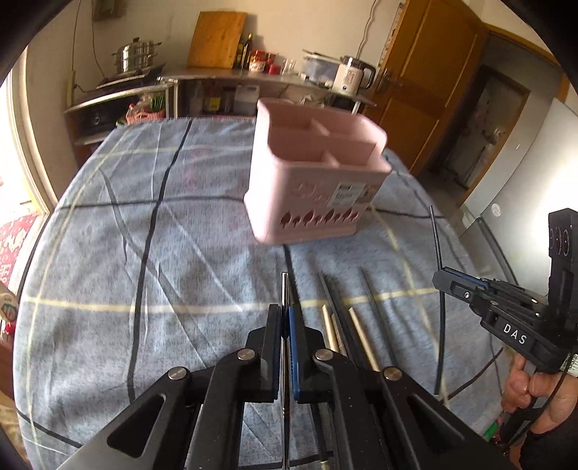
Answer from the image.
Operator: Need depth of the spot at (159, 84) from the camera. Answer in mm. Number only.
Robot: 722
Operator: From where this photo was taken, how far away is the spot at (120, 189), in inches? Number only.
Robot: 10.2
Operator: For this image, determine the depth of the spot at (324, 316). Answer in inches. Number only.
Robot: 8.7
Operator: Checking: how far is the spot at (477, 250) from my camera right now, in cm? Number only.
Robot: 72.6
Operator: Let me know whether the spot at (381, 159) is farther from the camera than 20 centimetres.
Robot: Yes.
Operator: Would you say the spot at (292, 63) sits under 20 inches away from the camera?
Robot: No.
